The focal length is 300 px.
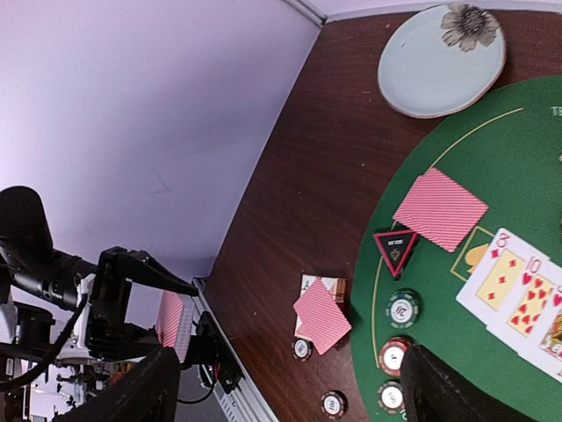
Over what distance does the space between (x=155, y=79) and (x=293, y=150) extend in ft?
1.022

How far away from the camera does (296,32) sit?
0.607 m

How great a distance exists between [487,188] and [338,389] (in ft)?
1.012

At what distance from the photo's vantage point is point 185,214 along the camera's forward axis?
66.3cm

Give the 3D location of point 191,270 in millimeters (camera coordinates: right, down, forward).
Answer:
(-240, 157, 730)

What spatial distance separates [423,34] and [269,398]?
62.7 cm

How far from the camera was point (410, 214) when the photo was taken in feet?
1.071

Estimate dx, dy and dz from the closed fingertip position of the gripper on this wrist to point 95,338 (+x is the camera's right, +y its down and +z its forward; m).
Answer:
(-0.138, 0.039, 0.078)

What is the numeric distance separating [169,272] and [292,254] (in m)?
0.233

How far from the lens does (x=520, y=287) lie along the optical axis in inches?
8.50

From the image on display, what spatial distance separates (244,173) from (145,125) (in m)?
0.255

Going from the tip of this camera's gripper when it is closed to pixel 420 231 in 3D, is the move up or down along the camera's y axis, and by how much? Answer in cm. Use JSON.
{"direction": "up", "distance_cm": 2.9}

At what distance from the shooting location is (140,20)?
0.450 metres

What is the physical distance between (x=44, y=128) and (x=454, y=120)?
2.268 ft

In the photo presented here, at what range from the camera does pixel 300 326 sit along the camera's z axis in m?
0.399

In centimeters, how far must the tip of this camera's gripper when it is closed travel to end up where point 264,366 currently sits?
42.6

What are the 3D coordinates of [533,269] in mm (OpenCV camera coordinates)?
(235, 57, 210)

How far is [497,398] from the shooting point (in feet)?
0.642

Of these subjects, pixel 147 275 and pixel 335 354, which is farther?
pixel 335 354

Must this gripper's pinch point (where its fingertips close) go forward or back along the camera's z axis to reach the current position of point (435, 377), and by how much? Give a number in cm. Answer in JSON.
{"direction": "back", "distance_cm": 2.1}

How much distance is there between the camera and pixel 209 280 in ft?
2.226

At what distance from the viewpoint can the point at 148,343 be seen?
0.263 m

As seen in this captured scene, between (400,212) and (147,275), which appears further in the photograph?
(400,212)

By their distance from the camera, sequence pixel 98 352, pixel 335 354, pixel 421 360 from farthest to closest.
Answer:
pixel 335 354
pixel 98 352
pixel 421 360

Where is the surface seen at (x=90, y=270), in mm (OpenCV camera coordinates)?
(-191, 60, 246)

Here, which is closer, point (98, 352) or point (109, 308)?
point (98, 352)

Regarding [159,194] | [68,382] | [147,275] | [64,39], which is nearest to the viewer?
[147,275]
